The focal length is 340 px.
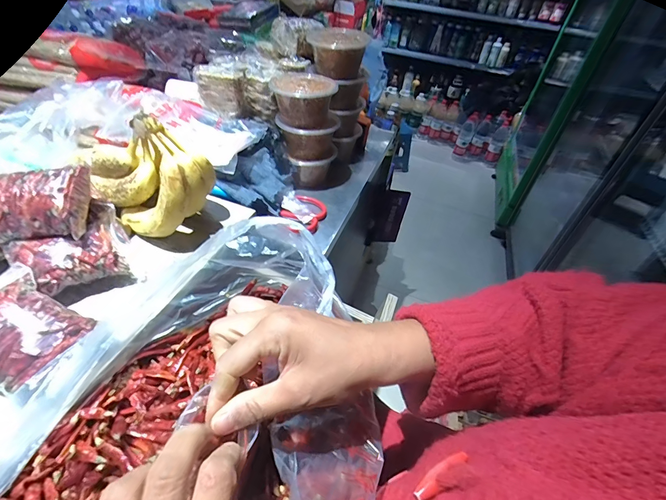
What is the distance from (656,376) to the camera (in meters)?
0.212

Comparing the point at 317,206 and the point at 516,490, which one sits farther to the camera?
the point at 317,206

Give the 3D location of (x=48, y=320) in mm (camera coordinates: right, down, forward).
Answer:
(-245, 60, 295)

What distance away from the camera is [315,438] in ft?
0.979

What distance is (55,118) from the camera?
48.8 cm

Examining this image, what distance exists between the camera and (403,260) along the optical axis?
1.660 metres

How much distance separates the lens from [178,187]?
0.382m

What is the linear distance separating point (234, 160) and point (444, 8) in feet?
8.117

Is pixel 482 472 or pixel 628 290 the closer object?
pixel 482 472

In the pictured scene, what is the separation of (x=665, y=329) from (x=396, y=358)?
17.4 cm

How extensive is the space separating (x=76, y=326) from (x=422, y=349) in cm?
29.7

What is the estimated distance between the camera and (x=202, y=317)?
0.393 metres

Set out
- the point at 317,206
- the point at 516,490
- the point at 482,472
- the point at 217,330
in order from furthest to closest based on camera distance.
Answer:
1. the point at 317,206
2. the point at 217,330
3. the point at 482,472
4. the point at 516,490

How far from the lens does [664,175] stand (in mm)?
1854

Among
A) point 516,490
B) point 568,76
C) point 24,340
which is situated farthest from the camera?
point 568,76

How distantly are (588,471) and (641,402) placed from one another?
2.60 inches

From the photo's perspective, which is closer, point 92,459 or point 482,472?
point 482,472

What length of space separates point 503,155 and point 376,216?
1629mm

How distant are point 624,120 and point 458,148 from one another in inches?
34.67

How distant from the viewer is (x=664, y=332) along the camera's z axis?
22.1 cm

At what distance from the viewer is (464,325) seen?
279mm

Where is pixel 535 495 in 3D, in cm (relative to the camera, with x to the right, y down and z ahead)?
(11.0, 13.3, 18.6)

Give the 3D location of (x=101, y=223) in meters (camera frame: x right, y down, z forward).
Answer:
(-0.271, -0.031, 0.401)
